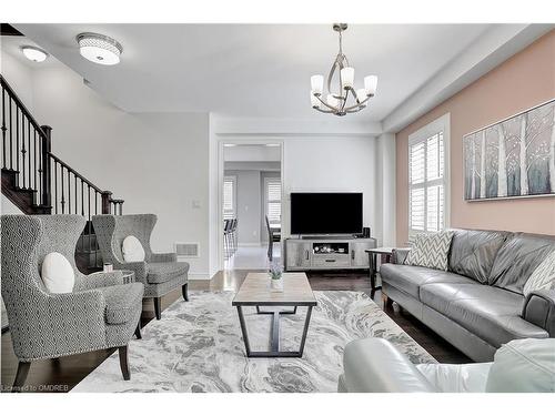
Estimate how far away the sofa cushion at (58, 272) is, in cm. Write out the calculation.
Opposite edges: (58, 252), (58, 293)
Actual size: about 27.5 cm
Apparent size = 293 - 252 = 41 px
Focal length: about 330 px
Distance from the camera = focal length * actual size / apparent size = 330 * 27.5 / 41 = 221.3 cm
